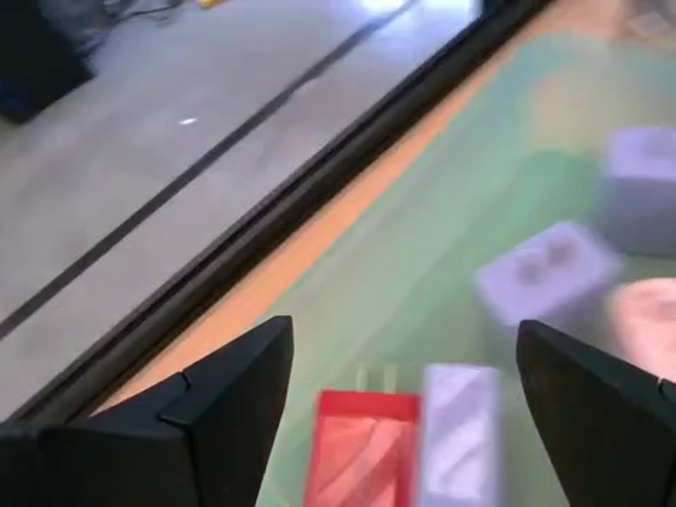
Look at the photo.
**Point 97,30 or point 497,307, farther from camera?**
Point 97,30 is farther.

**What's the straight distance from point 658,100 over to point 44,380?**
It's about 1.64 meters.

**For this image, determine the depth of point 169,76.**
Maybe 2.11 meters.

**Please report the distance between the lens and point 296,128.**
1.69 meters.

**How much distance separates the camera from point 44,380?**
I'd say 1.40 meters.

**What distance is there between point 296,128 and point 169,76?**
About 0.83 meters apart.

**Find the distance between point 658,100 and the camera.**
0.24 meters or so.

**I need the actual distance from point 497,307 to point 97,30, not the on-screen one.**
About 3.04 meters.

